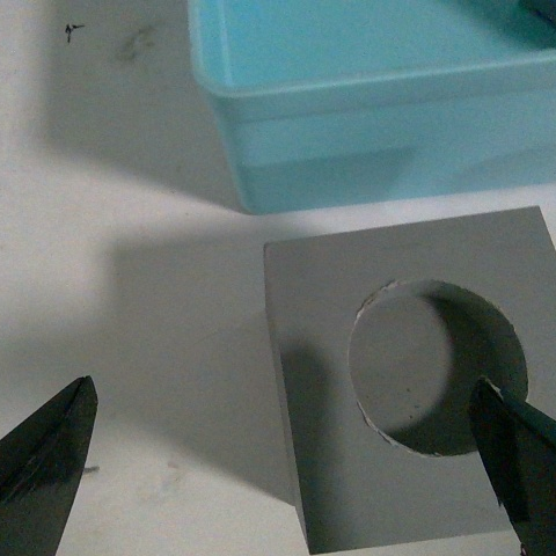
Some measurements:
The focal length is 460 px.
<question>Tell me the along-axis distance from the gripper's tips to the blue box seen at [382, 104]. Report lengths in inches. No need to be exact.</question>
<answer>Roughly 3 in.</answer>
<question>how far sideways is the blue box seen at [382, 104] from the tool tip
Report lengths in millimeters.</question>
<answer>Around 40 mm to the right.</answer>
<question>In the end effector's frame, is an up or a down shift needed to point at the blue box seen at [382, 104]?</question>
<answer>Shift up.</answer>
